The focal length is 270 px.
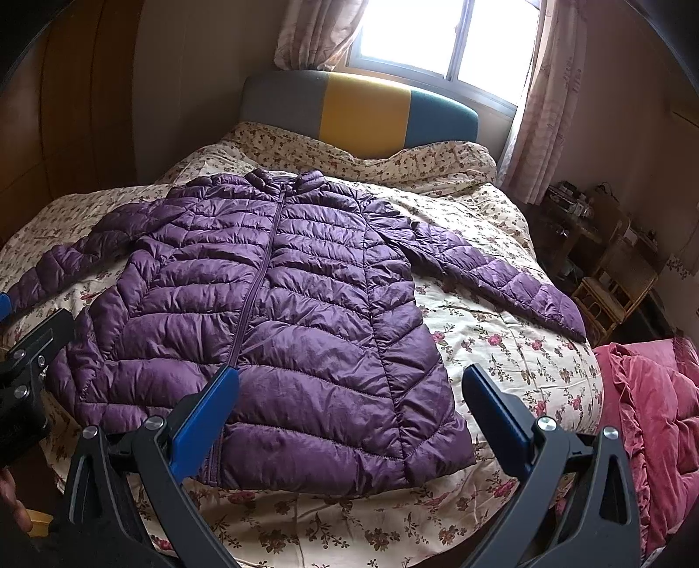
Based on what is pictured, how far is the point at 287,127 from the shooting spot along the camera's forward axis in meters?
0.992

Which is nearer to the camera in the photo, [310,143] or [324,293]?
[324,293]

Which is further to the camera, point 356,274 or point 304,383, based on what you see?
point 356,274

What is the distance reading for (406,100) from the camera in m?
0.970

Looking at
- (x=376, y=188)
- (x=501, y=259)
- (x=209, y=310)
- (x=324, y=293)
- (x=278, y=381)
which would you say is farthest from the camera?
(x=376, y=188)

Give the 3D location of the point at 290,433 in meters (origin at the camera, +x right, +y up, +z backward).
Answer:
(-0.047, -0.112, -0.191)

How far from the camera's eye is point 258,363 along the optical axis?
0.234 m

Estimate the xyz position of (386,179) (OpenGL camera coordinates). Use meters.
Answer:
(0.168, 0.500, -1.106)

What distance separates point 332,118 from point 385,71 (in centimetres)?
53.6

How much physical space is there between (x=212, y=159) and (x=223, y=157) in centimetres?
5.0

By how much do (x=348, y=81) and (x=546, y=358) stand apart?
1229 mm

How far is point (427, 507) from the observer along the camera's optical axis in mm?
202

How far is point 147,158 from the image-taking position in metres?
1.284

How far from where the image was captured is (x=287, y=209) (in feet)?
1.624

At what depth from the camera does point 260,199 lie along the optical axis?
1.664 feet

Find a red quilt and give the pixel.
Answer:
[655, 415]

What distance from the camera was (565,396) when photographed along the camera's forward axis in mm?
280

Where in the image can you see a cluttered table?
(576, 218)

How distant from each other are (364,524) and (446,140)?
1.373 m
